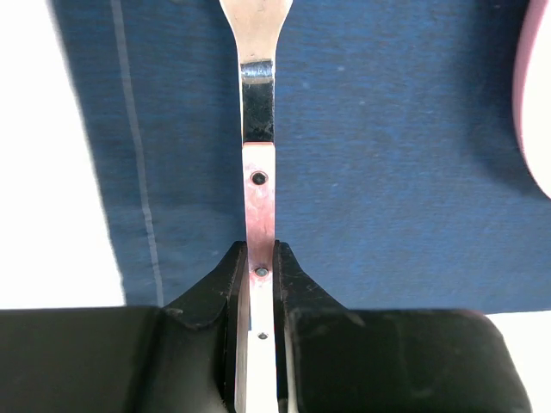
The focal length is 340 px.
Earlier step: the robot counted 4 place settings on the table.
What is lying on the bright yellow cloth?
The cloth is dark blue, not yellow.
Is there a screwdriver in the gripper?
No, the gripper is not holding a screwdriver.
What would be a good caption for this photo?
Gripper with a riveted-handle utensil over a table
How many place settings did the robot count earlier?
The robot counted 4 place settings.
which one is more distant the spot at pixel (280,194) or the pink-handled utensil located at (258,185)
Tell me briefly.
The spot at pixel (280,194) is the more distant one.
